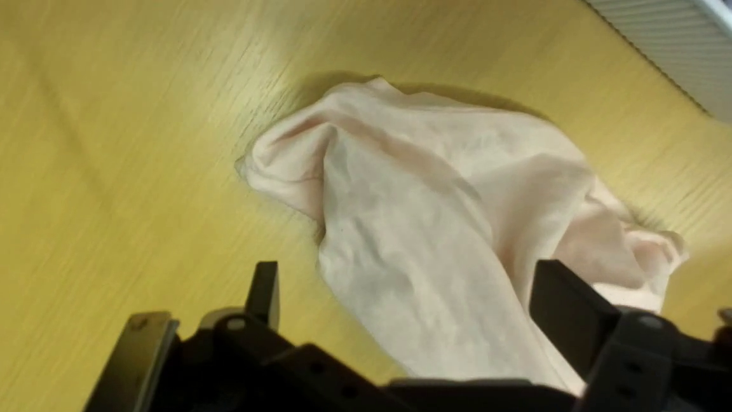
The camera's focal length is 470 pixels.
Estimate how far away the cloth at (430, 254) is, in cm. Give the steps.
True size ≈ 17.5 cm
Edges: (366, 328), (548, 123)
Size in pixels = √((548 - 366)² + (328 - 123)²) = 274 px
Distance = focal length · true size / size in pixels = 470 · 17.5 / 274 = 30.0 cm
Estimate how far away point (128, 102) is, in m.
0.313
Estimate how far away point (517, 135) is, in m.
0.303
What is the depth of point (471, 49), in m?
0.299
